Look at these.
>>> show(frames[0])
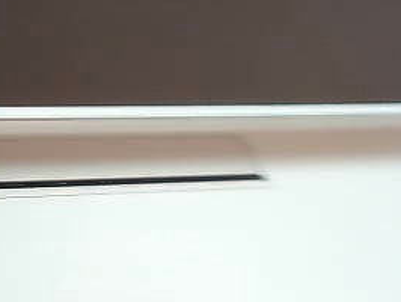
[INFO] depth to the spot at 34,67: 0.767 metres.
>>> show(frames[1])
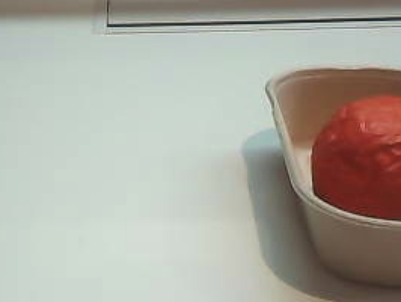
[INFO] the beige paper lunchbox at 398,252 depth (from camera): 0.327 metres.
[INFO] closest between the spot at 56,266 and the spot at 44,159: The spot at 56,266.
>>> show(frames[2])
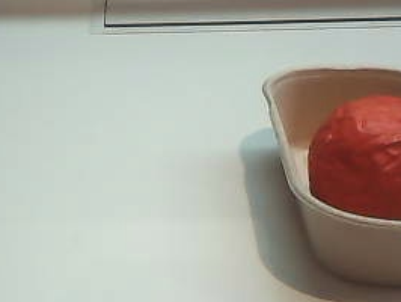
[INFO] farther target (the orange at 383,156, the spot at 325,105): The spot at 325,105.
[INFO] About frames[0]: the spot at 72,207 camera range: 0.707 metres.
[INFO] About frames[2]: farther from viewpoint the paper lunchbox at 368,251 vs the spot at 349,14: The spot at 349,14.
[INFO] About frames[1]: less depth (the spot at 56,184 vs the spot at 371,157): The spot at 371,157.
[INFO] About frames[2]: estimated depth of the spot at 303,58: 0.632 metres.
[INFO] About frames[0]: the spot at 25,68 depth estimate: 0.765 metres.
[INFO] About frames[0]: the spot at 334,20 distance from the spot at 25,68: 0.363 metres.
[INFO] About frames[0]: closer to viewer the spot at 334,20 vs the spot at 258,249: The spot at 258,249.
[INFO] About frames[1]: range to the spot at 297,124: 0.472 metres.
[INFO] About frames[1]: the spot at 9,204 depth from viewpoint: 0.409 metres.
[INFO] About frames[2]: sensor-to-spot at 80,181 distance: 0.435 metres.
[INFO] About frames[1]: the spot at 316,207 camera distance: 0.329 metres.
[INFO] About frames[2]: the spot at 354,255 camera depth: 0.336 metres.
